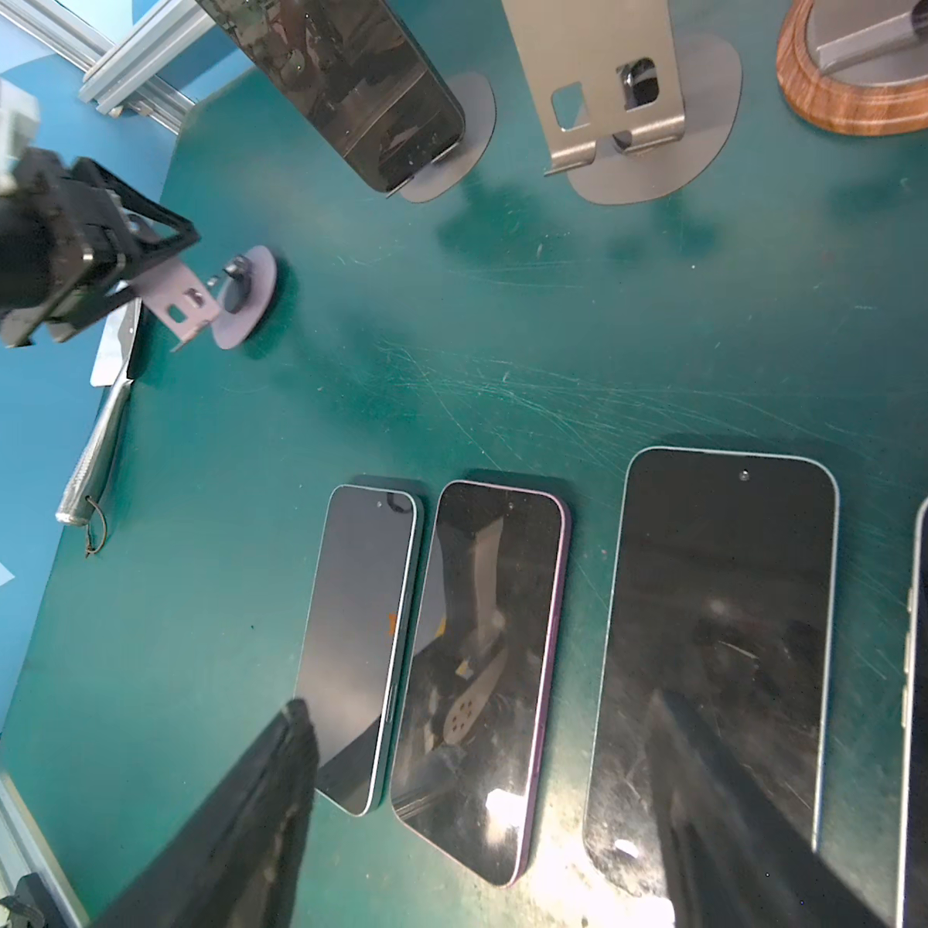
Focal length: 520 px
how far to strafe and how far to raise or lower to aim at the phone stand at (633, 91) right by 2.7 inches, then up by 4.2 inches
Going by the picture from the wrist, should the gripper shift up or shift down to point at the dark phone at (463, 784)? down
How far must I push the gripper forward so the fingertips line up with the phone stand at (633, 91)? 7.2 inches
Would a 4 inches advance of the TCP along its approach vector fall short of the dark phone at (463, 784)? no
